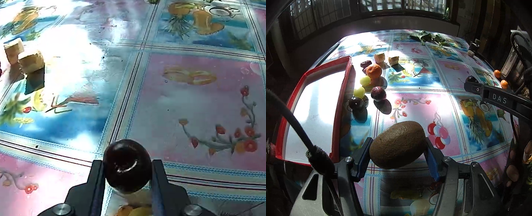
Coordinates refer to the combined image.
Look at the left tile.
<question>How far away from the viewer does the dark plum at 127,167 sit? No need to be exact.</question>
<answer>Approximately 111 mm.</answer>
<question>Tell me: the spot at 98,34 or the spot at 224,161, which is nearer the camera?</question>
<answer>The spot at 224,161.</answer>
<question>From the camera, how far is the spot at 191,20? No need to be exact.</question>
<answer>Approximately 292 mm.</answer>
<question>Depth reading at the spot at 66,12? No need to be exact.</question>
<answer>Approximately 350 mm.</answer>
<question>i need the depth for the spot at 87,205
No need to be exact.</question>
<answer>Approximately 78 mm.</answer>
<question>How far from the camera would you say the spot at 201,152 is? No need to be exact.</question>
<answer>Approximately 171 mm.</answer>
